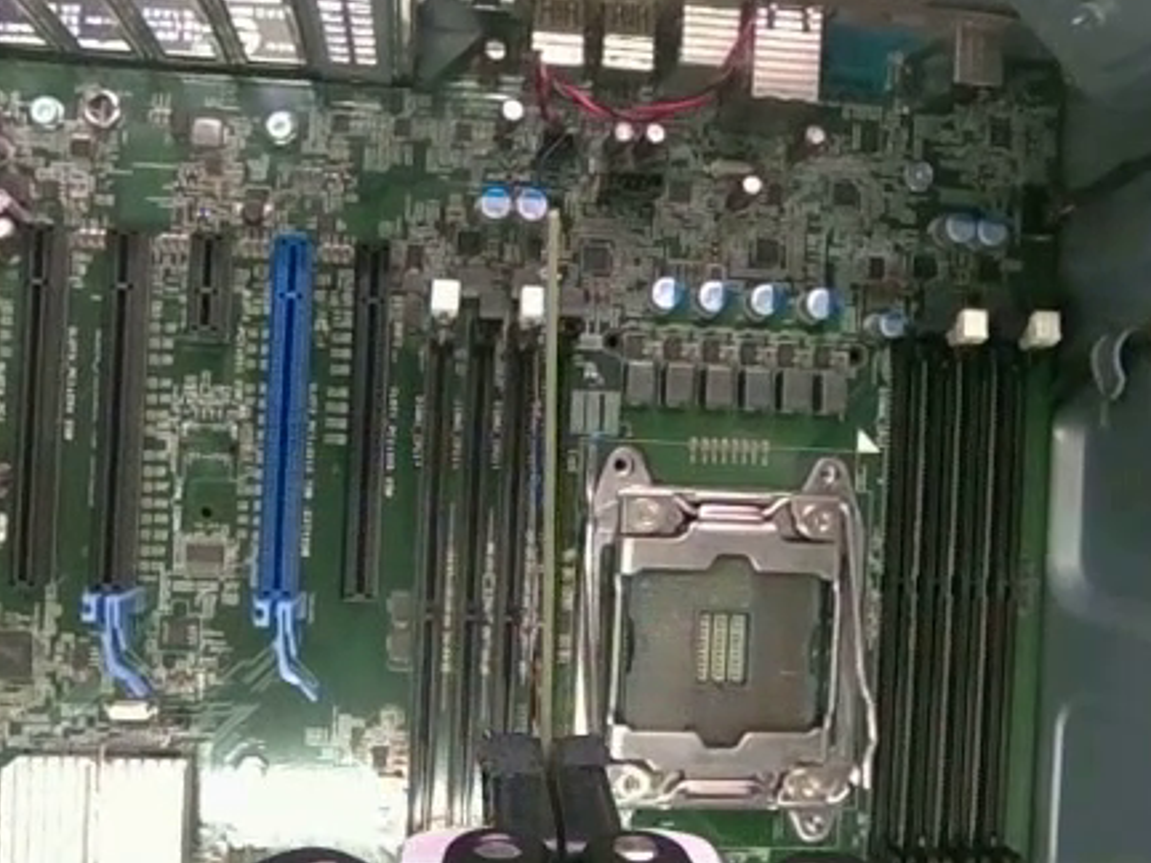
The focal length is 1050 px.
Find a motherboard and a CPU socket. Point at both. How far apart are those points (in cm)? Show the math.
Motherboard: pixel (305, 438), depth ≈ 27.0 cm
CPU socket: pixel (726, 685), depth ≈ 27.8 cm
Gap across the image ≈ 12.8 cm
Depth gap = 27.8 − 27.0 = 0.8 cm
Straight-line distance = √(gap across the image² + depth gap²) = √(12.8² + 0.8²) = 12.8 cm
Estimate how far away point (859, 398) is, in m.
0.285
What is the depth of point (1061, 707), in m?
0.282
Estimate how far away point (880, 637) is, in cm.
28.4
